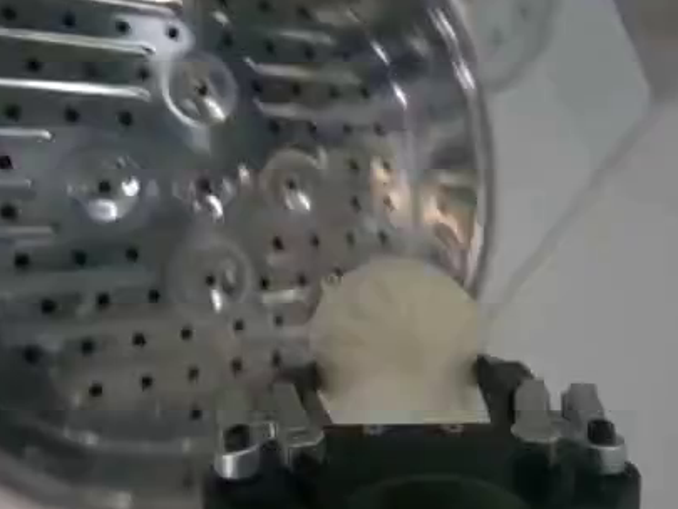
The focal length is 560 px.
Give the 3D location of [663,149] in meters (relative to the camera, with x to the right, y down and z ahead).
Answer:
(0.404, -0.130, 0.659)

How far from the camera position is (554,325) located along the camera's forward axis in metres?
0.552

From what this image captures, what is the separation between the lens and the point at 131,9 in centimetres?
28.9

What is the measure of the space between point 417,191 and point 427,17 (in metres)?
0.111

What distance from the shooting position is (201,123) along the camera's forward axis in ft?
1.021

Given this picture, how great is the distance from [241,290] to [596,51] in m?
0.582

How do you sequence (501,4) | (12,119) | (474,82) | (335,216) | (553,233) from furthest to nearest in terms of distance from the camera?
(553,233) > (501,4) > (335,216) > (474,82) > (12,119)

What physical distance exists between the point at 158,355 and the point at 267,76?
170mm

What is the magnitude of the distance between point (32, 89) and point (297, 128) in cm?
13.8

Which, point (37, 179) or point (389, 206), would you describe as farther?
point (389, 206)

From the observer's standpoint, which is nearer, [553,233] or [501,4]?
[501,4]

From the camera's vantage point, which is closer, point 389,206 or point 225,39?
point 225,39

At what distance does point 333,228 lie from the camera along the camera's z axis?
1.163ft

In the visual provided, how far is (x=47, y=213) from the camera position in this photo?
28.0cm

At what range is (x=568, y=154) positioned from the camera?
660 millimetres

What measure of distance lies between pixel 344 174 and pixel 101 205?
14.2 centimetres

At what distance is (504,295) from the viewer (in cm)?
62.4

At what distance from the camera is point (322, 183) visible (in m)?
0.348

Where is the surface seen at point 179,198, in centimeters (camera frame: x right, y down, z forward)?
(-8.7, -3.1, 31.0)

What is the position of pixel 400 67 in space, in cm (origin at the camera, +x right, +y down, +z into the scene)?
(4.0, -11.9, 35.2)

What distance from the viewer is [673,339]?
46.6cm

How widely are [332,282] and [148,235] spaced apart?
0.115 metres

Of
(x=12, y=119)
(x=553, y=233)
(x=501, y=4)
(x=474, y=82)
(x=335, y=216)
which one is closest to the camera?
(x=12, y=119)
